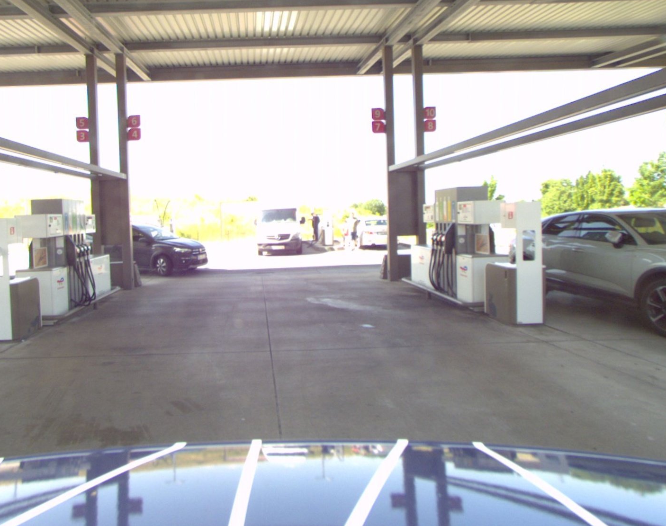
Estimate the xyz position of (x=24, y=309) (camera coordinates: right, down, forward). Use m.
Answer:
(-4.24, 0.66, 5.33)

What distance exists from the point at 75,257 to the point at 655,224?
866 cm

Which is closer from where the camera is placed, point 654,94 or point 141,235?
point 654,94

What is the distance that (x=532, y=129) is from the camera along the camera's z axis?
5.06 meters

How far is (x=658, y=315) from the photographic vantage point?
5.94 m

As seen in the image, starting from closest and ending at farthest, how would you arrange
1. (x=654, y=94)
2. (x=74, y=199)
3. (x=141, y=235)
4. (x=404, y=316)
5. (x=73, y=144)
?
(x=654, y=94)
(x=404, y=316)
(x=73, y=144)
(x=141, y=235)
(x=74, y=199)

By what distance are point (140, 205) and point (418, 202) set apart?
160 ft

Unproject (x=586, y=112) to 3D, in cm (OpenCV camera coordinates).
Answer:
(225, -140, 432)

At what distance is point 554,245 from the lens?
7701mm

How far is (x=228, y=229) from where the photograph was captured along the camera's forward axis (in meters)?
46.2

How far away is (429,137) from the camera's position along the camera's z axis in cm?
1047

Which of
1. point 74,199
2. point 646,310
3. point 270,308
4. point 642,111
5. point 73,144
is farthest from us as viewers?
point 74,199

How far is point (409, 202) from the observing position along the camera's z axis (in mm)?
10694

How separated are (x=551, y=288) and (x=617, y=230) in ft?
4.62

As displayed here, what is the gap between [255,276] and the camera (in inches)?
507

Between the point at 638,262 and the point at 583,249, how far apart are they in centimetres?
92

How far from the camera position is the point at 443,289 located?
8230 mm

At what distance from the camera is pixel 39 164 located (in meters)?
5.32

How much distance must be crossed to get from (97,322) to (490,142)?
6668 millimetres

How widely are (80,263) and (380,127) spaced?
716cm

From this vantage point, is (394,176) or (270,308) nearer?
(270,308)

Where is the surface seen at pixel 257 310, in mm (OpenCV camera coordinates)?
(-1471, 872, 8014)

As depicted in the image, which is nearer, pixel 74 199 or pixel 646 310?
pixel 646 310
